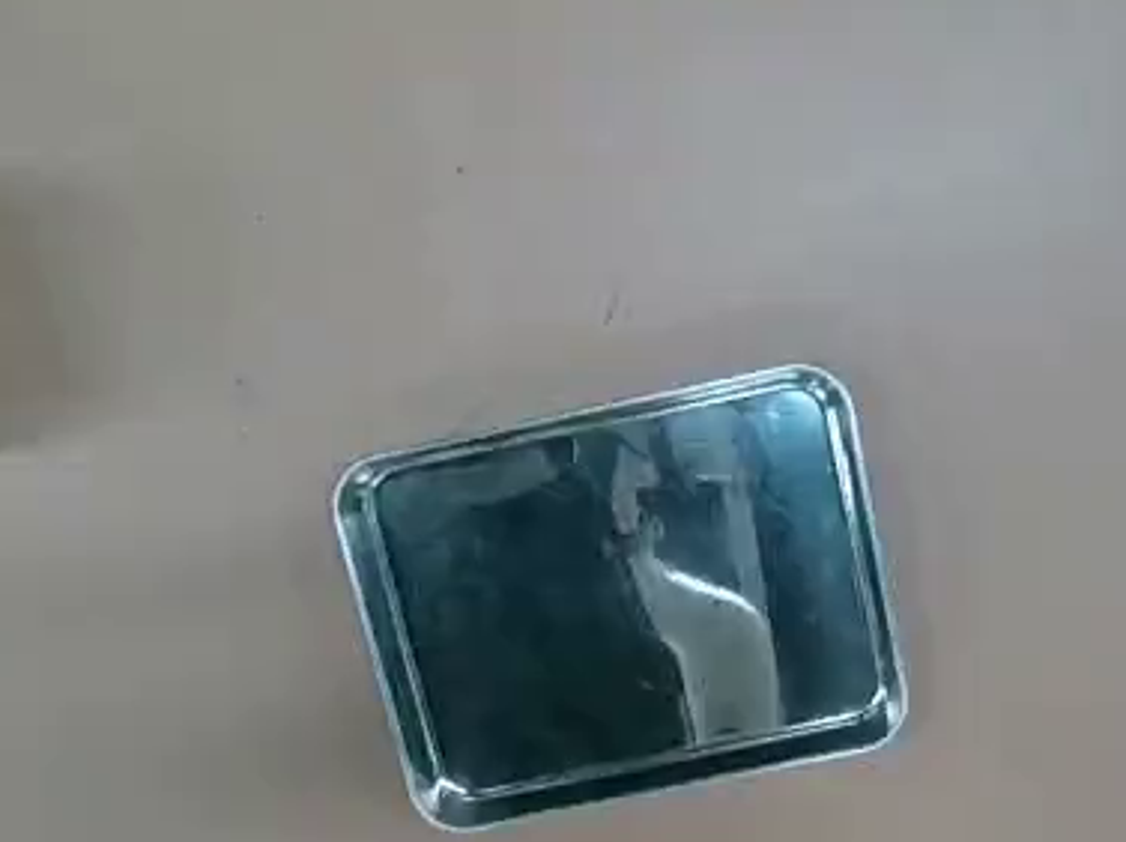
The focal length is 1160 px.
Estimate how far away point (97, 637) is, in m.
0.610
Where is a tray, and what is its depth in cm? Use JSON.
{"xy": [619, 598], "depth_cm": 59.7}
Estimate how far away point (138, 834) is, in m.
0.628
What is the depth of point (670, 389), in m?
0.589
